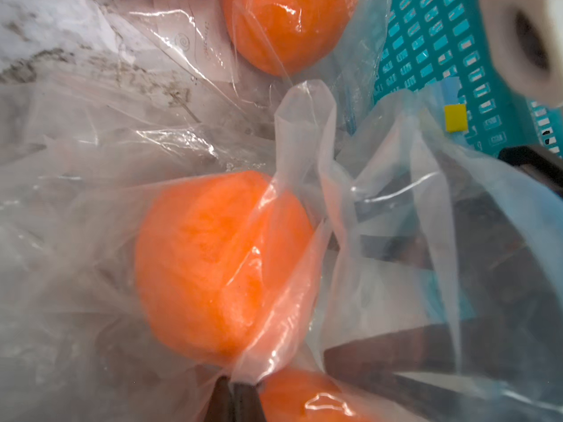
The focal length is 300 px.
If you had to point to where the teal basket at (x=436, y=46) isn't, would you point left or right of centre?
left
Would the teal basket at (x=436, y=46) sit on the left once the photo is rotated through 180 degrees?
yes
